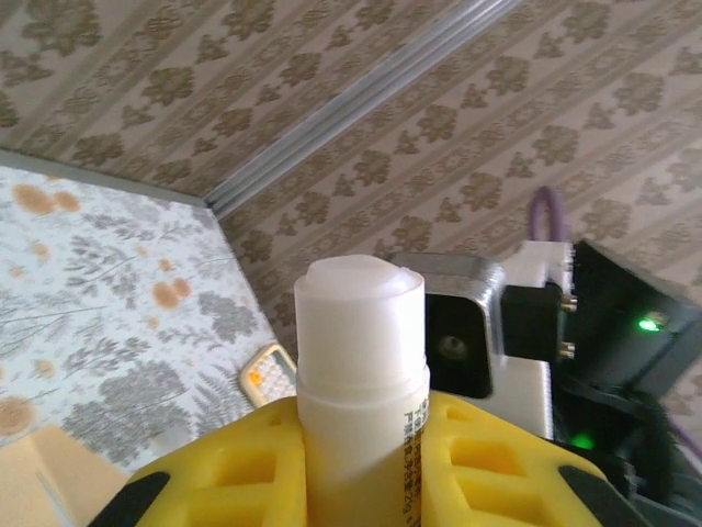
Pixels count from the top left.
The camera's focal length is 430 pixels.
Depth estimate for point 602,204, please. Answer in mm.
The camera is 663 mm from point 602,204.
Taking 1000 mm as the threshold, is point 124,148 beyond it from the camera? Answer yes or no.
no
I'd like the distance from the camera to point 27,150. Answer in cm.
I'd say 51.1 cm.
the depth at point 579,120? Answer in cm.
67.4 cm, roughly.
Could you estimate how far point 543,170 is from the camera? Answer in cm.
Estimated at 68.9 cm.
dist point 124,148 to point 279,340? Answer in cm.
About 42.3 cm.
